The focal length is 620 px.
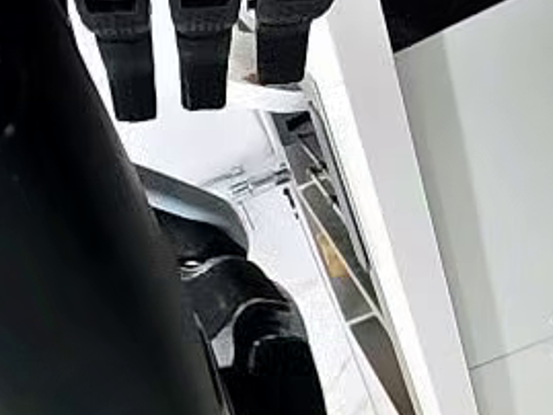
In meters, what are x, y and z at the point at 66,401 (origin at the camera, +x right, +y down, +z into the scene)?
(-0.025, 0.024, 0.072)

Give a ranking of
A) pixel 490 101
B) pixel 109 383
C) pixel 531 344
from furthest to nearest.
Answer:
pixel 531 344 → pixel 490 101 → pixel 109 383

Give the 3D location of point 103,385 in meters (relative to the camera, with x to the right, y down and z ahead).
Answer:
(-0.021, 0.022, 0.074)

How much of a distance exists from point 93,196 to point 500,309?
692 millimetres

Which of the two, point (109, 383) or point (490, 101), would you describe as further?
point (490, 101)

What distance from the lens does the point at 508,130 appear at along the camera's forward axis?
0.589m

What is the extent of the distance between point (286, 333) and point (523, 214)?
21.29 inches

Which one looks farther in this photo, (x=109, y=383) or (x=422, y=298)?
(x=422, y=298)

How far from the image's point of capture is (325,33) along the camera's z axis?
1.527 feet

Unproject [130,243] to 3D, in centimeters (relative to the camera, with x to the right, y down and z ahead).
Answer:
(-1.7, 0.4, 7.2)

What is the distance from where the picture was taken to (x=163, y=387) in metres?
0.081

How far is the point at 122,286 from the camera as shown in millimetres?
72

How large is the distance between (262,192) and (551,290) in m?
0.576

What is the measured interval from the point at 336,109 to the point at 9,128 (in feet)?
1.616

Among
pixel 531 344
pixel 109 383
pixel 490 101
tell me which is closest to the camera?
pixel 109 383

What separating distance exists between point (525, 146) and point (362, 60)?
0.679 ft

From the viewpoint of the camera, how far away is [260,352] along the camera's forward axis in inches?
5.70

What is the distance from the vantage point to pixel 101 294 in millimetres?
69

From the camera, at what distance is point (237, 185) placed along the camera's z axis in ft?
3.768

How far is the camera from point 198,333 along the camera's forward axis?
0.292 feet

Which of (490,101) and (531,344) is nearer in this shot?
(490,101)

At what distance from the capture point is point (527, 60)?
1.839 ft

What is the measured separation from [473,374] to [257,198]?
1.807 feet
